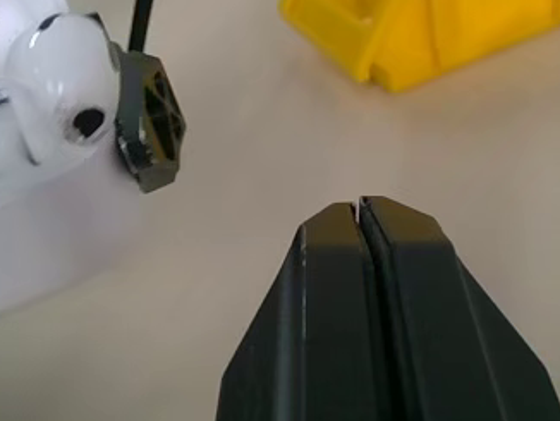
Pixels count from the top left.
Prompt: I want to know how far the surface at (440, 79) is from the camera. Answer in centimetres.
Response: 39.4cm

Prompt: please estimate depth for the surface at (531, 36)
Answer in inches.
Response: 16.1in

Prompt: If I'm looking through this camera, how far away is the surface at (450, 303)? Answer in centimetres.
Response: 6.6cm

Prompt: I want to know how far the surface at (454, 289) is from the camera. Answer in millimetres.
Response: 68mm

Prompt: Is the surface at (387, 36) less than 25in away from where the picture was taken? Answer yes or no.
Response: yes

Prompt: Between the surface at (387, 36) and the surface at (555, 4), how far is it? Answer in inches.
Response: 4.7in

